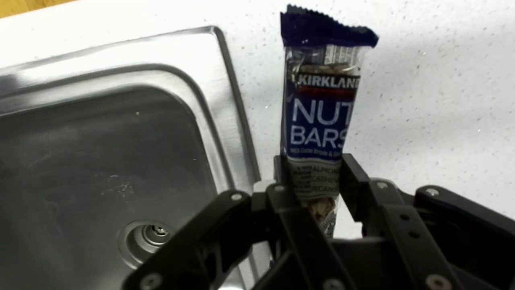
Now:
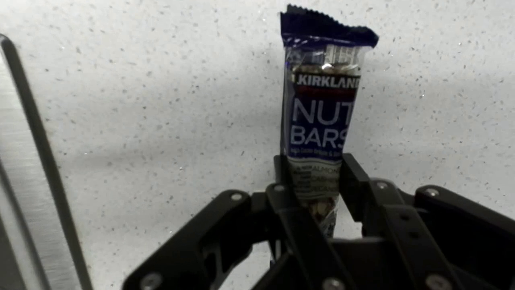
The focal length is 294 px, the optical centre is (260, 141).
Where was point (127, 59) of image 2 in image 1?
hidden
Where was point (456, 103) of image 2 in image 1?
out of view
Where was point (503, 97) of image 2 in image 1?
out of view
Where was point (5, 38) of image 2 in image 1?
[217, 29]
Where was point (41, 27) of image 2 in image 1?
[239, 17]
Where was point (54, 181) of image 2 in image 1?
[245, 129]
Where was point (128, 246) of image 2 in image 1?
hidden
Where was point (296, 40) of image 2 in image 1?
moved
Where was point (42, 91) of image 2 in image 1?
[239, 64]
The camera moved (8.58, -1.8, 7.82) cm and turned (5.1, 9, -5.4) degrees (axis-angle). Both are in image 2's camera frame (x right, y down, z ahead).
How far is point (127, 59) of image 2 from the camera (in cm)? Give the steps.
Same point in image 1: hidden, so can't triangulate
Depth by eye ≈ 19.3 cm
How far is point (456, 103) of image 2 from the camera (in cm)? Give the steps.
Same point in image 1: out of view, so can't triangulate
Depth by eye ≈ 23.3 cm
